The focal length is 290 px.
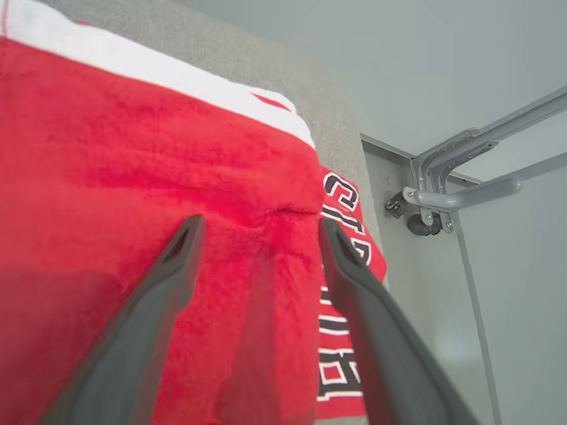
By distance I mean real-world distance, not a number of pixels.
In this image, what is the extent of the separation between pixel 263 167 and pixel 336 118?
0.524 feet

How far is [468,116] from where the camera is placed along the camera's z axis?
73.4cm

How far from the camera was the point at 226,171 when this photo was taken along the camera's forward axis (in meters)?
0.133

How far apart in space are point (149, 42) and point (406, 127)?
72.4 centimetres

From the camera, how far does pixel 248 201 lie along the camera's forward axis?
13.7cm

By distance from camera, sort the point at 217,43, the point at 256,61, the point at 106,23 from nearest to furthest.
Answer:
the point at 106,23
the point at 217,43
the point at 256,61

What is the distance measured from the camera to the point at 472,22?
51.5 cm

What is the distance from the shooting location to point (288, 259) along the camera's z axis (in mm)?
144

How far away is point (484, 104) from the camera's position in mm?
698

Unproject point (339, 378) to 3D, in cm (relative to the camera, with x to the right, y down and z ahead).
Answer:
(2.9, 8.6, 15.2)

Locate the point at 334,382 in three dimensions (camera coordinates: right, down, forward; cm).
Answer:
(2.6, 8.7, 14.9)

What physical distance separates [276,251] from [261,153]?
0.166ft

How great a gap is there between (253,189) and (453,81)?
680mm

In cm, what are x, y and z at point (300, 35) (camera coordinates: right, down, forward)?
(3.0, -32.4, 52.5)

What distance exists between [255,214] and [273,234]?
14 mm

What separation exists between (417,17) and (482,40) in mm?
148

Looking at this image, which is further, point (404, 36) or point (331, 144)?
point (404, 36)

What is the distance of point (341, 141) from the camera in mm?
269

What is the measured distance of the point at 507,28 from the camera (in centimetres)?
52.5

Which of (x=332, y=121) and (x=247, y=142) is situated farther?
(x=332, y=121)

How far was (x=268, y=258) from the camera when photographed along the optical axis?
142 mm

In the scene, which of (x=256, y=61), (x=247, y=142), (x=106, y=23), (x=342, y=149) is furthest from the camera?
(x=342, y=149)

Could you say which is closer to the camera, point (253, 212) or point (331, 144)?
point (253, 212)
